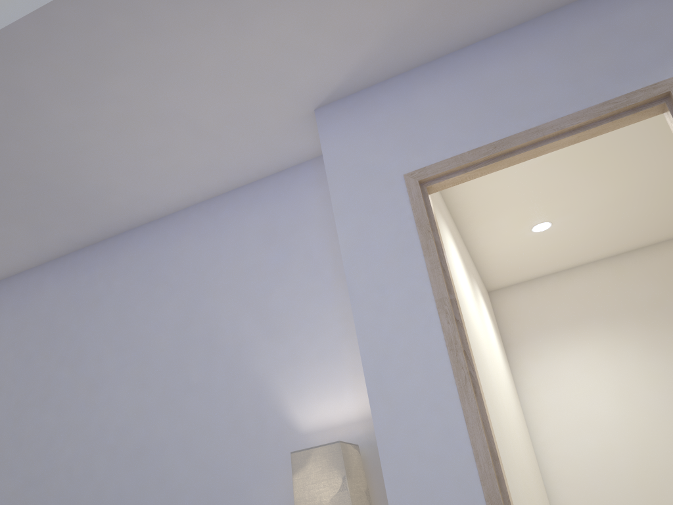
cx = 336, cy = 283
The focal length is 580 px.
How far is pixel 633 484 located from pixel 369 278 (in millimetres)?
3009

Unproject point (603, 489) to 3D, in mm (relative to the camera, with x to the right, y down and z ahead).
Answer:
(1837, 1414, 4002)

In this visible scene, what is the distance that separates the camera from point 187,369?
8.51ft

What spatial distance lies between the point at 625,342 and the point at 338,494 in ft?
10.4

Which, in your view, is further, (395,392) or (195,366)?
(195,366)

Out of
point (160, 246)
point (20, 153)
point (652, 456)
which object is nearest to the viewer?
point (20, 153)

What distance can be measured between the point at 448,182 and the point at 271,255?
893 millimetres

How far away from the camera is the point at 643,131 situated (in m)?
2.96

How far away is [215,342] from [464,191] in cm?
159

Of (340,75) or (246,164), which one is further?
(246,164)

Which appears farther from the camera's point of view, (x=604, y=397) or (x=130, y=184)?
(x=604, y=397)

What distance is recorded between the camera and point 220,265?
2708mm

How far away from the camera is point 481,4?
2047mm

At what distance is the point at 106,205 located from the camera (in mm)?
2773

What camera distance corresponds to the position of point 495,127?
2062mm

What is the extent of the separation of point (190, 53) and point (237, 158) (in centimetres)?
63

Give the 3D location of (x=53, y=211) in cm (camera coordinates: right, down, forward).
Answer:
(-133, -34, 275)

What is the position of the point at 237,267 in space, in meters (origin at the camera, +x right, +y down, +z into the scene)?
(-0.45, -0.08, 2.67)

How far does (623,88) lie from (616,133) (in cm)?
111

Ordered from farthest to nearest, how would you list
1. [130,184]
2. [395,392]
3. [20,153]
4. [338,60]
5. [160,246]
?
1. [160,246]
2. [130,184]
3. [20,153]
4. [338,60]
5. [395,392]

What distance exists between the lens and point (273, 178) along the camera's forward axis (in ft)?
9.03

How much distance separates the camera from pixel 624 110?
1.92 m

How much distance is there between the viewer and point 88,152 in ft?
7.92
